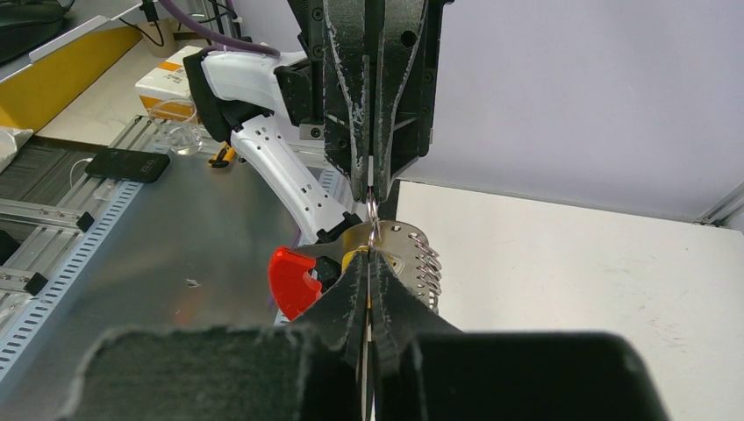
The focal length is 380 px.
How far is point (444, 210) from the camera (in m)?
0.743
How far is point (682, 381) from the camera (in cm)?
56.4
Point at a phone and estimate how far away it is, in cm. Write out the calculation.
Position in the image: (119, 164)
Edges: (91, 161), (164, 169)
Size in the image = sqrt((164 - 91)**2 + (169 - 161)**2) = 73 px
Physical size ~ 15.0 cm
Depth = focal length * physical size / size in the image = 380 * 15.0 / 73 = 78.1 cm
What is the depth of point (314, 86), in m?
0.307
